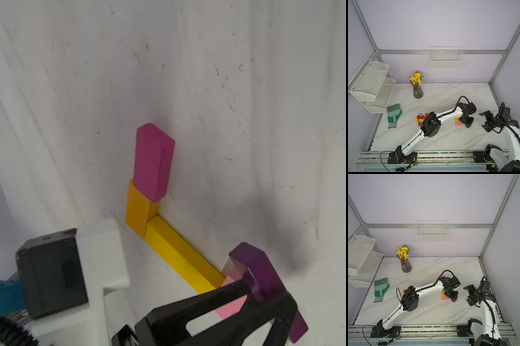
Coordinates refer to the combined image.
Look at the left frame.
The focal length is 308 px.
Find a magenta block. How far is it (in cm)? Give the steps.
Pixel: (154, 161)
Endpoints: (151, 201), (156, 126)
Size in the image = √((156 - 151)² + (201 - 126)²) = 75 px
Actual size ≈ 6.3 cm
Distance = focal length × actual size / size in the image = 308 × 6.3 / 75 = 25.9 cm
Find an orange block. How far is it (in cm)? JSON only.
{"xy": [140, 209], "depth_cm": 29.3}
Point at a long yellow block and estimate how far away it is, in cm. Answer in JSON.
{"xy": [182, 259], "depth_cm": 28.8}
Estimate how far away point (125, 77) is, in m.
0.244
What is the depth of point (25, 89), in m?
0.365
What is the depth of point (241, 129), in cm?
19.9
